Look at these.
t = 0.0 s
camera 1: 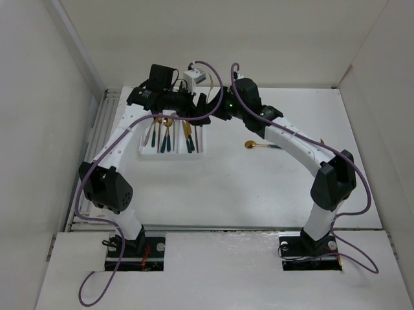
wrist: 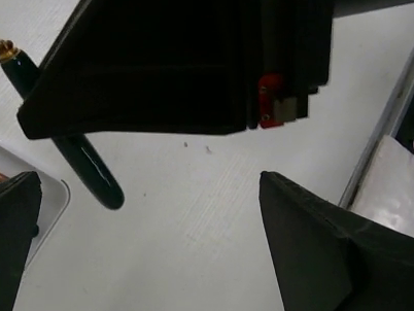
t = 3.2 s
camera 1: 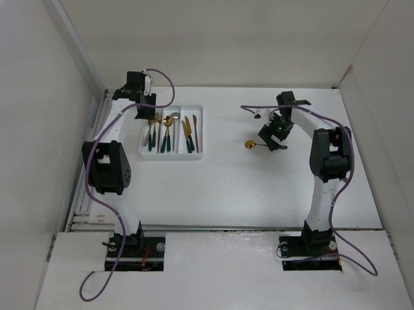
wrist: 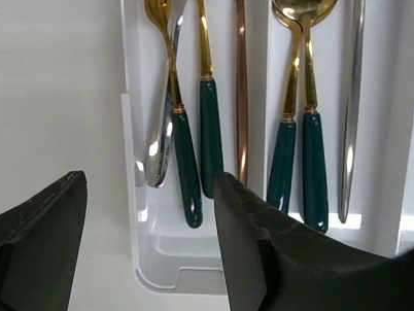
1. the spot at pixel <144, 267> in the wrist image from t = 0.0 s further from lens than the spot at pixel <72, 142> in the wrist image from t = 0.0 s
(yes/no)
Yes
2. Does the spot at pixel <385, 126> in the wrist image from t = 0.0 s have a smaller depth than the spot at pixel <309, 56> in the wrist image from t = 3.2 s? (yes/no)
No
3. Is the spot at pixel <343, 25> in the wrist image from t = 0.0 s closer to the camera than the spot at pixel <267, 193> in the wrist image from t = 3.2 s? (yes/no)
No
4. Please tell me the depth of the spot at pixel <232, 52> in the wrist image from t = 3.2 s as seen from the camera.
251 mm
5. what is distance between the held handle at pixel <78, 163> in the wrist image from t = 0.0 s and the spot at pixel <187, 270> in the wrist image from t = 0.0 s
301 mm
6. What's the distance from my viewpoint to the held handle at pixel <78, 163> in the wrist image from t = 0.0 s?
161 mm
